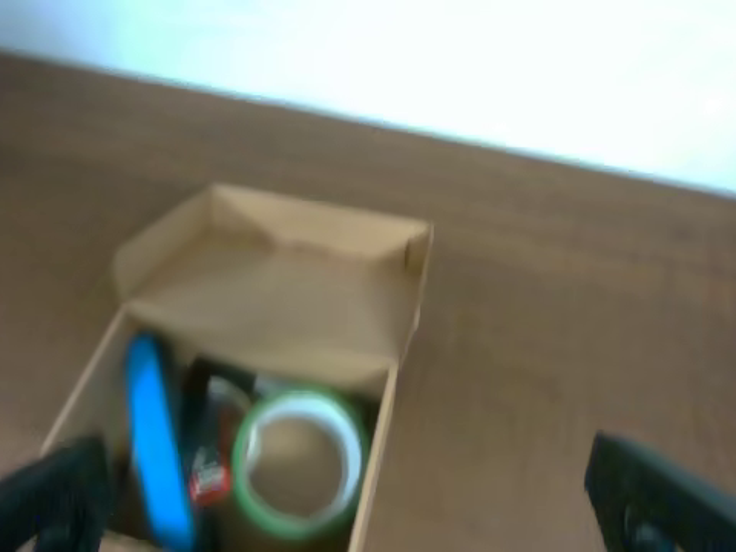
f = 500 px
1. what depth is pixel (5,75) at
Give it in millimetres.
The estimated depth of pixel (5,75) from the camera is 620 millimetres.
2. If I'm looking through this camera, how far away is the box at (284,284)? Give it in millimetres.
The z-distance from the camera to the box at (284,284) is 374 millimetres.
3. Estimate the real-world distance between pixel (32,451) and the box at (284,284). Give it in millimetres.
Straight-line distance, pixel (32,451) to the box at (284,284): 237 millimetres.
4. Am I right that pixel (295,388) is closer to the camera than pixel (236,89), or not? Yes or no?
Yes
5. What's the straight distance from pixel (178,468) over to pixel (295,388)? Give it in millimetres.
The distance from pixel (178,468) to pixel (295,388) is 86 millimetres.
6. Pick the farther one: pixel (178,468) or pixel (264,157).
Between pixel (178,468) and pixel (264,157), the greater distance from the camera belongs to pixel (264,157).
